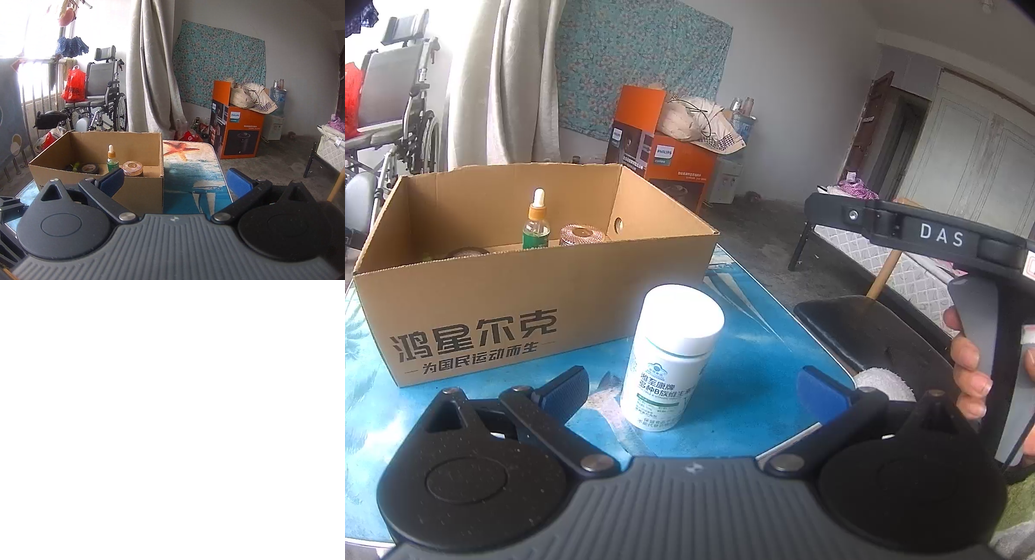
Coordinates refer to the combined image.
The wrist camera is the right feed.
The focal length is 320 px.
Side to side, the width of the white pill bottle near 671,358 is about 0.049 m.
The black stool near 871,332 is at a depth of 0.596 m.
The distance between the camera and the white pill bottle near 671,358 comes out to 0.190 m.
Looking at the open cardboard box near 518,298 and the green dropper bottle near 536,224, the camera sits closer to the open cardboard box.
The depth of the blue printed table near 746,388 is 0.313 m.
